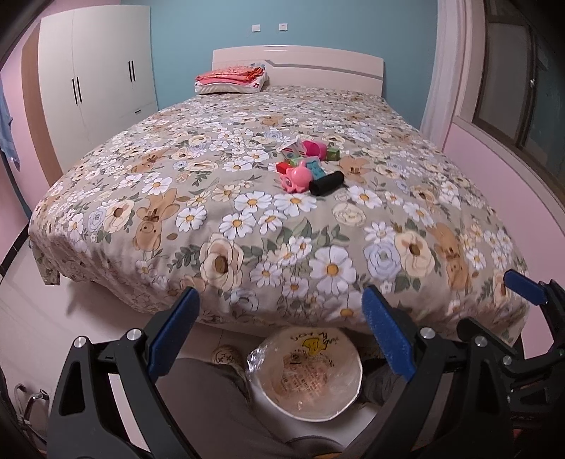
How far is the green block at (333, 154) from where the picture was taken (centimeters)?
Estimated at 57.2 cm.
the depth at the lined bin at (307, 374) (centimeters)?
61.8 cm or so.
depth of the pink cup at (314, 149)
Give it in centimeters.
Roughly 56.0 cm.
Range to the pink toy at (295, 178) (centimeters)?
Looks like 44.6 cm.
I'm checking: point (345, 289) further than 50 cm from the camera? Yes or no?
No.
